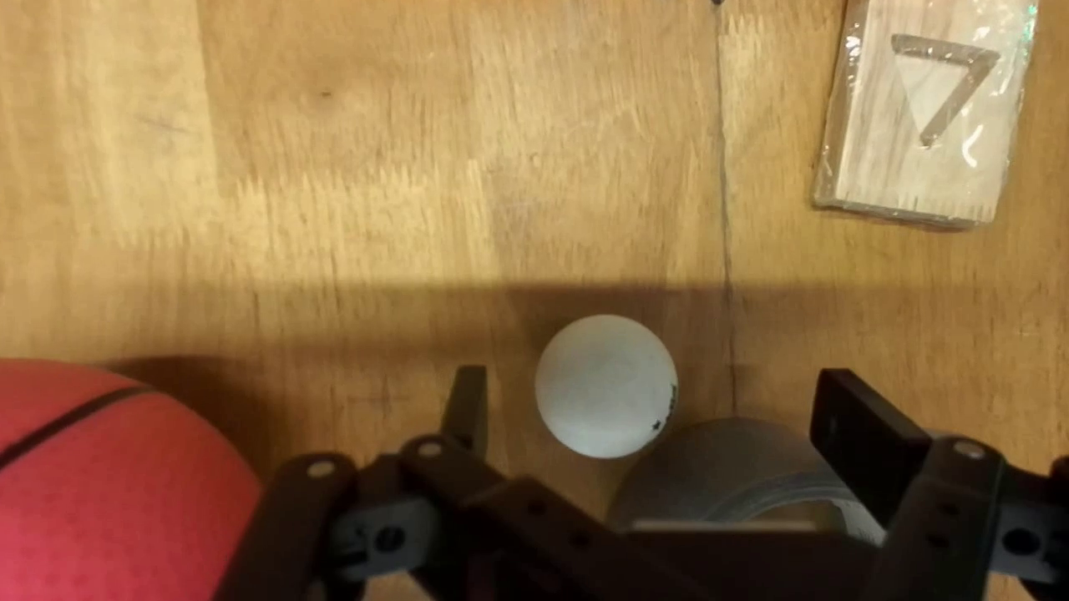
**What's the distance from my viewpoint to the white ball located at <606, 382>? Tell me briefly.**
Approximately 6.2 inches.

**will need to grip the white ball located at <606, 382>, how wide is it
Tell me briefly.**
About 1.5 inches across.

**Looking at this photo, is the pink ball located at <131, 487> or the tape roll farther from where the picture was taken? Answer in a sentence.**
The tape roll, it's more distant.

